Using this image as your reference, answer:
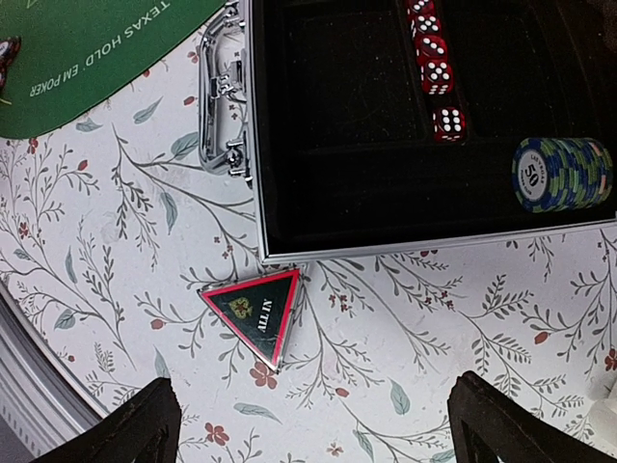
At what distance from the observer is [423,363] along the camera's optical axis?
175 millimetres

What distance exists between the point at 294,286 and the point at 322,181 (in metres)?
0.058

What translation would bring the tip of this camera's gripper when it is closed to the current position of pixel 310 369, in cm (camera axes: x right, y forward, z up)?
(-0.1, 8.9, -3.0)

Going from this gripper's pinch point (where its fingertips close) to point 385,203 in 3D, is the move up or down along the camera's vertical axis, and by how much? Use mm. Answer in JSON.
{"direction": "up", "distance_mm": 67}

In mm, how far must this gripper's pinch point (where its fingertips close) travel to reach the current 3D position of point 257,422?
123

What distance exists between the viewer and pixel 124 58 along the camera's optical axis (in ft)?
0.660

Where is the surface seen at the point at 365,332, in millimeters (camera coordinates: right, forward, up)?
(32, 179, -58)

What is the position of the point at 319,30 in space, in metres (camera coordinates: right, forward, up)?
(0.006, 0.176, 0.122)

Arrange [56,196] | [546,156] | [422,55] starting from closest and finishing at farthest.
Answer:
[546,156] < [422,55] < [56,196]

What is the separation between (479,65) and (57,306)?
351 mm

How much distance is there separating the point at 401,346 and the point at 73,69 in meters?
0.329

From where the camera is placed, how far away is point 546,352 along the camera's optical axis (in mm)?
164

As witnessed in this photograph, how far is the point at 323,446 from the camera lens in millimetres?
181

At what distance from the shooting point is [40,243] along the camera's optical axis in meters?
0.211

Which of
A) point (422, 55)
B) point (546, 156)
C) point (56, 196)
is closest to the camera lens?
point (546, 156)

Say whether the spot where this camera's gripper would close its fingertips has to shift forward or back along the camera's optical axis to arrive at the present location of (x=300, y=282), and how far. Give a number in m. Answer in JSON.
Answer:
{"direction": "forward", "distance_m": 0.087}

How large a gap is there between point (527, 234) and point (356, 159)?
96mm

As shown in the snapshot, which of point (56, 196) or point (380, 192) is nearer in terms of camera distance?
point (380, 192)

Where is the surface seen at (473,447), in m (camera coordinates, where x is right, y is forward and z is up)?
(0.050, 0.077, -0.066)

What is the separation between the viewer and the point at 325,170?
17.2cm

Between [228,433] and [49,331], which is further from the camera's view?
[49,331]

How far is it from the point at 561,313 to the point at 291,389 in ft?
0.586

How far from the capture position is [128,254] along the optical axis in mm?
199

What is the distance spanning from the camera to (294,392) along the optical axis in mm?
184

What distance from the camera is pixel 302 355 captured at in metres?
0.183

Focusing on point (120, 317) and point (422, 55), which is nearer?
point (422, 55)

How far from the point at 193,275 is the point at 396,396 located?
0.473ft
